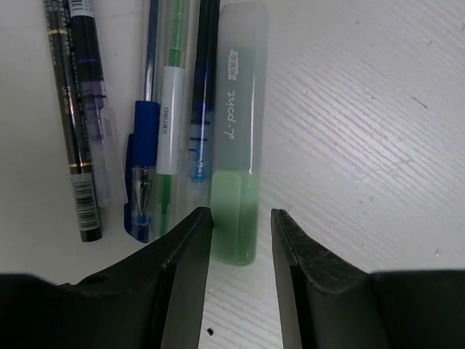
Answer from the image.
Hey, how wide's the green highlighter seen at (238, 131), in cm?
2.4 cm
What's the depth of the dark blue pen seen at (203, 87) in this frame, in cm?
15.7 cm
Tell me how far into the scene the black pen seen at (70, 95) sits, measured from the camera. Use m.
0.149 m
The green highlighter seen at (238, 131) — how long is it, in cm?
12.3 cm
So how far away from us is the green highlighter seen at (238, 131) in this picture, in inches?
6.0 in
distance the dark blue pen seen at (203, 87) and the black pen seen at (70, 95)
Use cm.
5.9 cm
